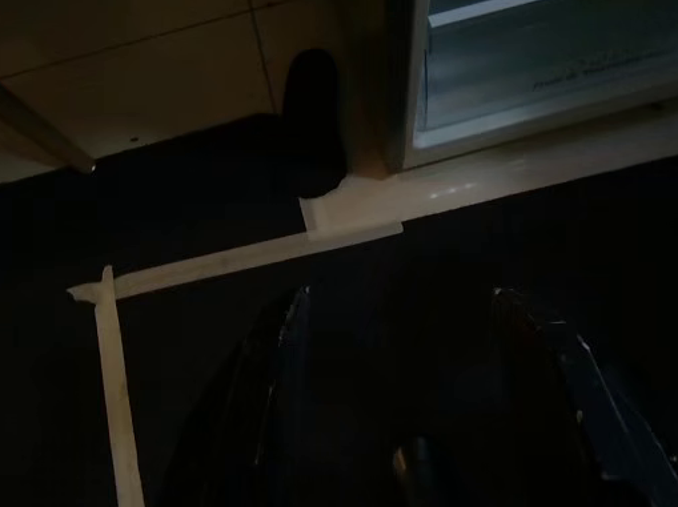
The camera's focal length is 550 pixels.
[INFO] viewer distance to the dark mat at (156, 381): 78.1 cm
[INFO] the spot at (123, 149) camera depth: 86.8 cm
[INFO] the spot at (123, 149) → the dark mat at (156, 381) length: 36.5 cm
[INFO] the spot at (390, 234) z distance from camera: 79.3 cm
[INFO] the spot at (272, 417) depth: 7.8 cm
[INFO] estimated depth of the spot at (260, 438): 7.4 cm
